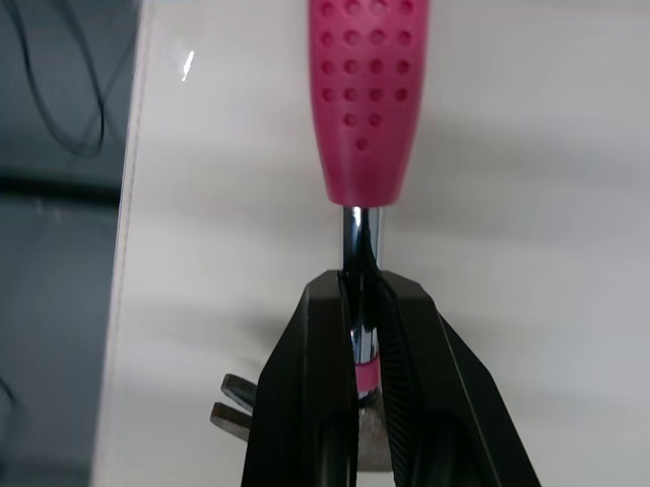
The vector from the hammer @ (368, 92) to the spot at (258, 98) has a length of 4.5 cm.
From the viewpoint of this photo, the hammer @ (368, 92) is 8.0 cm away.
The scene depth at the spot at (258, 98) is 11.4 cm.
